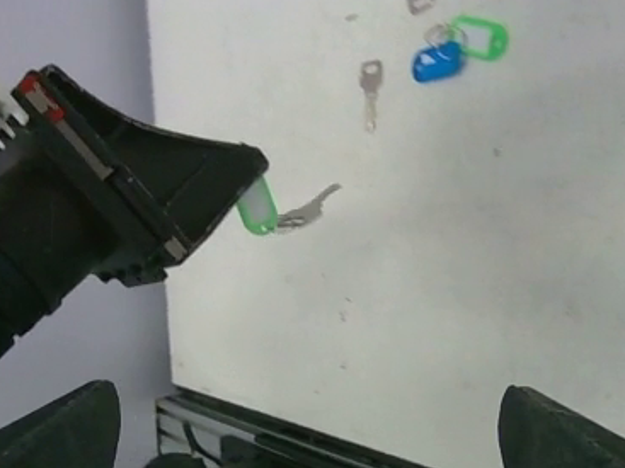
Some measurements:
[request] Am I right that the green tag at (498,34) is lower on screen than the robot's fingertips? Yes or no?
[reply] no
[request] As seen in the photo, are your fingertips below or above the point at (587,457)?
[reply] above
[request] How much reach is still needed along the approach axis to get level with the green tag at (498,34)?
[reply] 31 cm
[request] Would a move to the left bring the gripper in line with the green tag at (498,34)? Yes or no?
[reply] no
